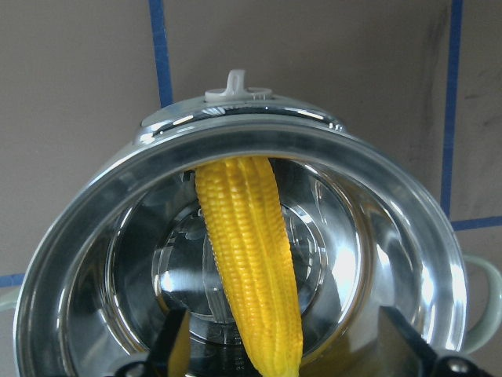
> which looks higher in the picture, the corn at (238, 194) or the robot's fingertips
the corn at (238, 194)
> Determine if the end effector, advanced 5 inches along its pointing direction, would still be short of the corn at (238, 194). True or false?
false
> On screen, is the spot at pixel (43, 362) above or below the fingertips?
below
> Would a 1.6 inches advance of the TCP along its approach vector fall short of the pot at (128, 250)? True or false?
true
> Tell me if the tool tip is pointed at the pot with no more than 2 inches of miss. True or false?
false
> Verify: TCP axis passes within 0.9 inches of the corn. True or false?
false
